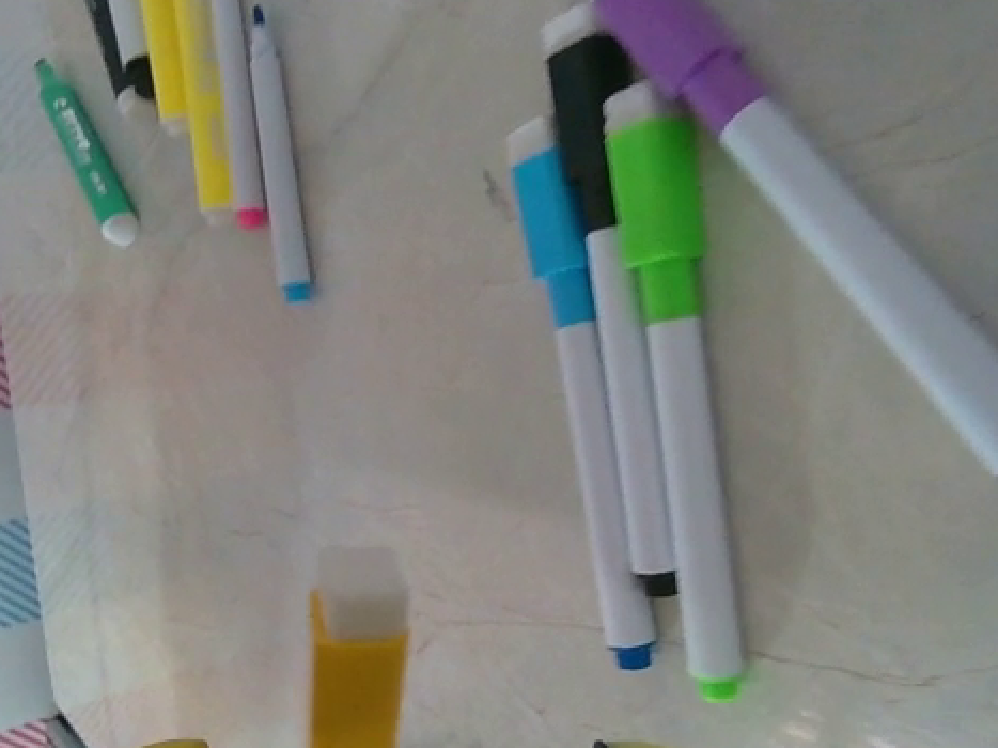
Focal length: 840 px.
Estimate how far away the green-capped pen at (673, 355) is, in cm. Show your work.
Physical size ≈ 11.4 cm
Edges: (644, 83), (711, 699)
Apparent size = √((711 − 644)² + (699 − 83)²) = 620 px
Distance from the camera = focal length × physical size / apparent size = 840 × 11.4 / 620 = 15.4 cm
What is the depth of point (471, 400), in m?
0.211
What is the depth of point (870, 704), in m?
0.143
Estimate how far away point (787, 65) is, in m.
0.136
